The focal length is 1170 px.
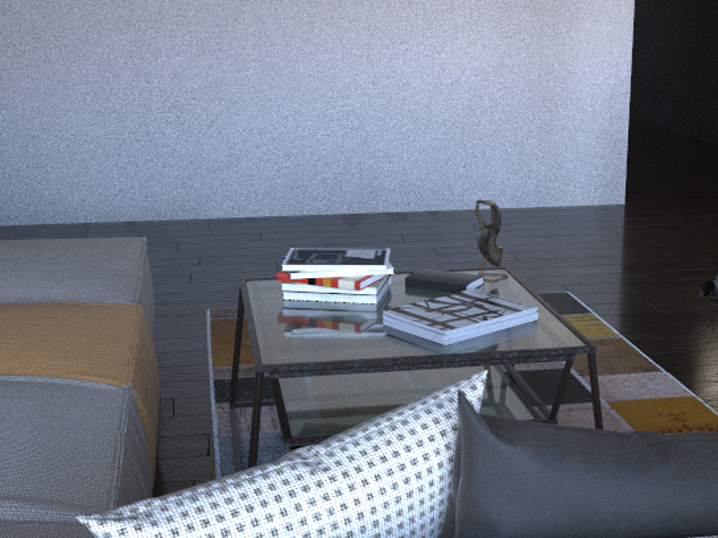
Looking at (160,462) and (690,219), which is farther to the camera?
(690,219)

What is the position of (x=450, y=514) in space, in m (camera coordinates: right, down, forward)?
(0.10, 0.28, 1.31)

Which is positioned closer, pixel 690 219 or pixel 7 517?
pixel 7 517

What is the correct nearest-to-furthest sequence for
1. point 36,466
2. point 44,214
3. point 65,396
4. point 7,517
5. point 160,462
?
point 7,517
point 36,466
point 65,396
point 160,462
point 44,214

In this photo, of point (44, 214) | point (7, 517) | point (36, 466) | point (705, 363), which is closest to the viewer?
point (7, 517)

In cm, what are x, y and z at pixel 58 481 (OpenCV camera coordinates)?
(-51, 36, 200)

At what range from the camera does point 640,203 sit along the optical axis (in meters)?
6.38

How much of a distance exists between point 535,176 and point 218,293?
7.50 ft

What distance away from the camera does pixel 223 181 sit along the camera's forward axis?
19.8 ft

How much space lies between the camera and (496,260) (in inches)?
125

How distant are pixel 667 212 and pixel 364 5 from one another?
1.91 metres

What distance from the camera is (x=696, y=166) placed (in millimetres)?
7603

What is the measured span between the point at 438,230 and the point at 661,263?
1.17 m

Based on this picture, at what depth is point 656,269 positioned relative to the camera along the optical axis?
195 inches

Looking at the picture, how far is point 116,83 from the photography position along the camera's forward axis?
585cm

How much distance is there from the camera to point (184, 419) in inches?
131

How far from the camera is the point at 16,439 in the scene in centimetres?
213

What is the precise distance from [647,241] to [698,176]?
2.00 metres

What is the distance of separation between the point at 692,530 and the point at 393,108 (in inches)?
194

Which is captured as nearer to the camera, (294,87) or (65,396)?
(65,396)

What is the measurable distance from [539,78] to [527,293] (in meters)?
3.30

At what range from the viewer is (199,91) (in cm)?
591

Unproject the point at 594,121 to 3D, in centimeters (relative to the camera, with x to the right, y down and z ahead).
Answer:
(127, -79, 623)
